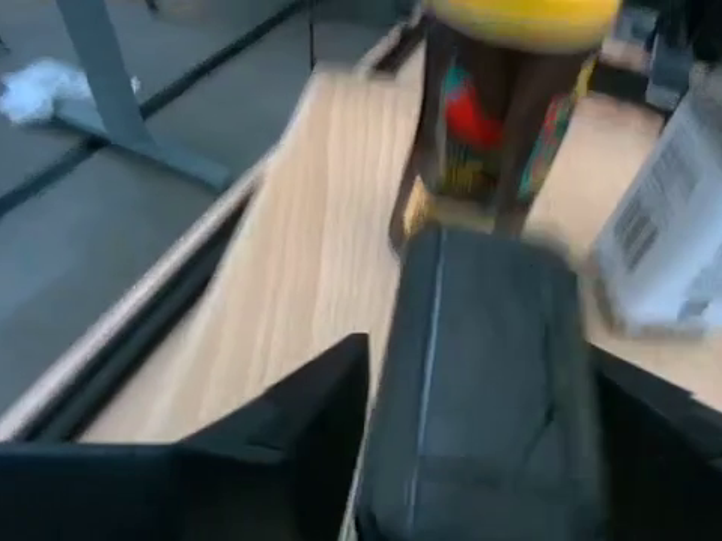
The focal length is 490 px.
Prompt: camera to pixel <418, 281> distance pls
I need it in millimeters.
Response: 80mm

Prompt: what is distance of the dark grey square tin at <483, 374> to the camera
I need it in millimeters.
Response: 68mm

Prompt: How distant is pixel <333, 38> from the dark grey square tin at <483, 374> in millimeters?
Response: 2687mm

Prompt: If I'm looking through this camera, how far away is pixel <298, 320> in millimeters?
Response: 179mm

